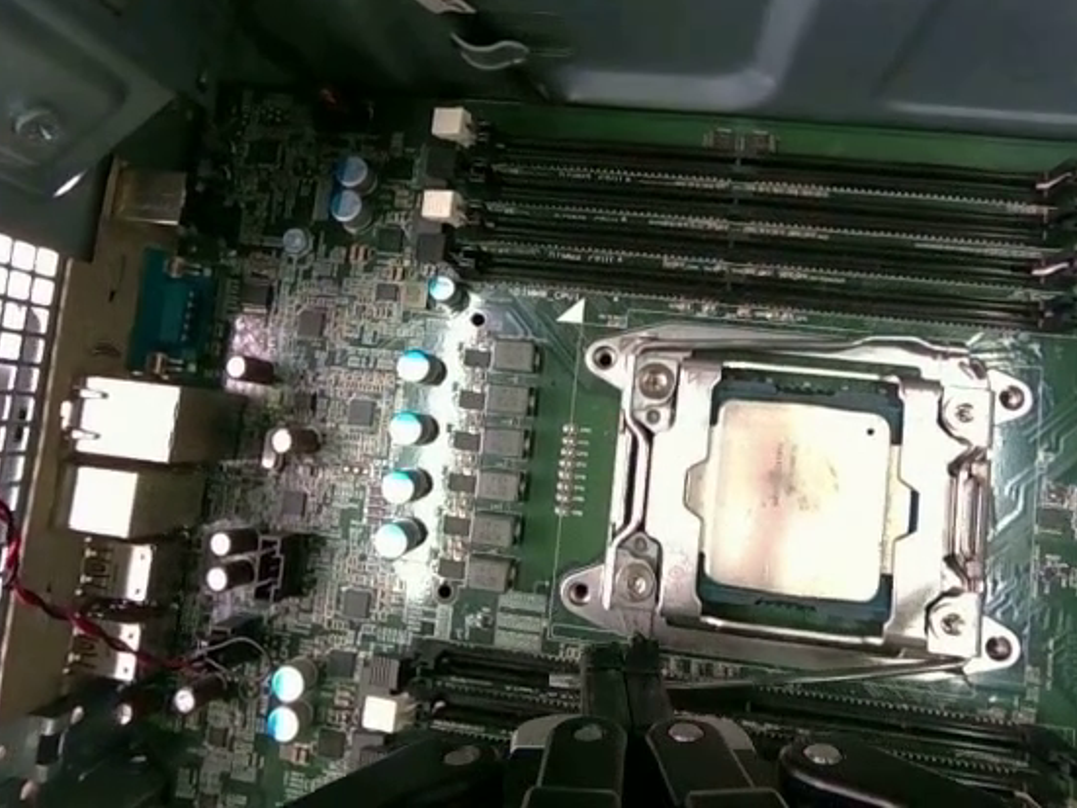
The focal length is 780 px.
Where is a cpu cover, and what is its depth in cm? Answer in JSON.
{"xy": [651, 501], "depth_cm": 17.7}
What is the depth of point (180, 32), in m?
0.153
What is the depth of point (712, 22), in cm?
16.1
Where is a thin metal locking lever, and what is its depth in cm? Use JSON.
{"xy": [859, 670], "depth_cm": 17.2}
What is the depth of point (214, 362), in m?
0.197
